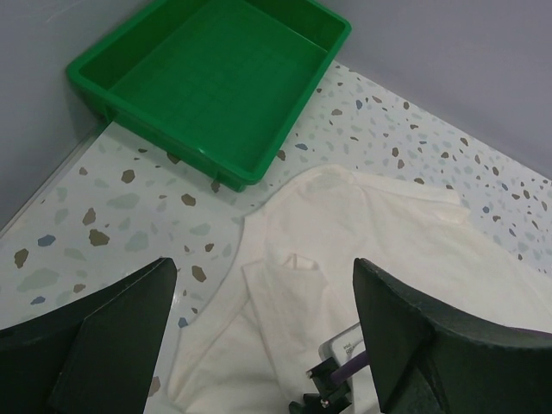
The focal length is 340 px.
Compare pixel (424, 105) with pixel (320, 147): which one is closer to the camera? pixel (320, 147)
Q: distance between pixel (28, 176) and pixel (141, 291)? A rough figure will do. 36 centimetres
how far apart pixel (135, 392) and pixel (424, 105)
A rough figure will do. 66 centimetres
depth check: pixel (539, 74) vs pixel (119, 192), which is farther pixel (539, 74)
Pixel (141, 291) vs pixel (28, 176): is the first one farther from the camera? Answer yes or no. no
